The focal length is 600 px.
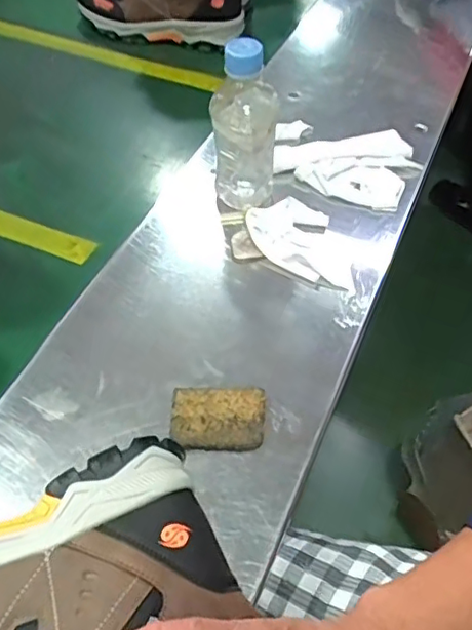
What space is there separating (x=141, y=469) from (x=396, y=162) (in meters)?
0.455

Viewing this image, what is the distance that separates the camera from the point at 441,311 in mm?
1498

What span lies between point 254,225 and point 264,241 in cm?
2.3

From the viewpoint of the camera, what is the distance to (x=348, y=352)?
20.05 inches

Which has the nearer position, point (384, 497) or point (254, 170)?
point (254, 170)

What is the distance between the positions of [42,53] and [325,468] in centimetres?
91.0

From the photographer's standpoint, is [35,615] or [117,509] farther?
[117,509]

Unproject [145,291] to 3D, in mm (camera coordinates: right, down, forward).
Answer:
(-81, -21, 539)

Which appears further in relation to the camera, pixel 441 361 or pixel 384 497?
pixel 441 361

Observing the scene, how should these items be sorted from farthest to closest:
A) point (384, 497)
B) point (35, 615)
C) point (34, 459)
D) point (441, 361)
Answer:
point (441, 361) → point (384, 497) → point (34, 459) → point (35, 615)

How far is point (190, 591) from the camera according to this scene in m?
0.327

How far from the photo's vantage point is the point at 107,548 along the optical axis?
32.8 cm

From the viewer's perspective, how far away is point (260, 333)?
52.3cm

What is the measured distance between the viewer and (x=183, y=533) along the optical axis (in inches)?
13.67

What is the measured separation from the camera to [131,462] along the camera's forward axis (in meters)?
0.358

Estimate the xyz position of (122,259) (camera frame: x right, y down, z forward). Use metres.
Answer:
(-0.106, -0.052, 0.564)

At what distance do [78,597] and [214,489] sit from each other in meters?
0.142

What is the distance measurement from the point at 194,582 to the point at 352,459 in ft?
3.102

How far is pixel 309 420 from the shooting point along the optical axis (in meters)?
0.466

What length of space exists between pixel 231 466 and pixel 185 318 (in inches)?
5.39

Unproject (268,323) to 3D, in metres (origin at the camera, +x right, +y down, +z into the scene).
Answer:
(0.028, 0.008, 0.532)

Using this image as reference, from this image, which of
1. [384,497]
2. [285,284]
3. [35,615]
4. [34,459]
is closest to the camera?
[35,615]

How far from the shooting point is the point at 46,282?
0.586 metres
